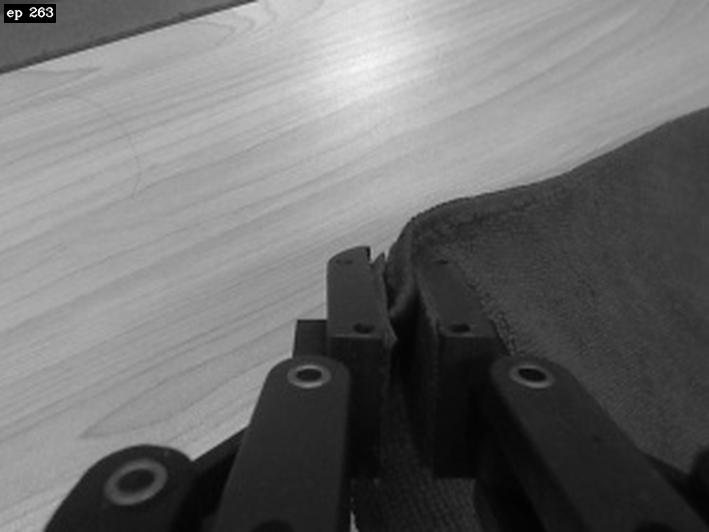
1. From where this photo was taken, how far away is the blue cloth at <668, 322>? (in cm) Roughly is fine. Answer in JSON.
{"answer_cm": 18}
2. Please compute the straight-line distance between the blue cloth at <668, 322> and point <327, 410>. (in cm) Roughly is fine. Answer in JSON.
{"answer_cm": 16}
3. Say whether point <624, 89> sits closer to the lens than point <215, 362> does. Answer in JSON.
{"answer": false}
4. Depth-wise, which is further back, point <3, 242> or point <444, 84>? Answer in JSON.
{"answer": "point <444, 84>"}
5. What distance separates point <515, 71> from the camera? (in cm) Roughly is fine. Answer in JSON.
{"answer_cm": 27}
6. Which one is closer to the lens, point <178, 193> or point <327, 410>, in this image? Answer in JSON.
{"answer": "point <327, 410>"}
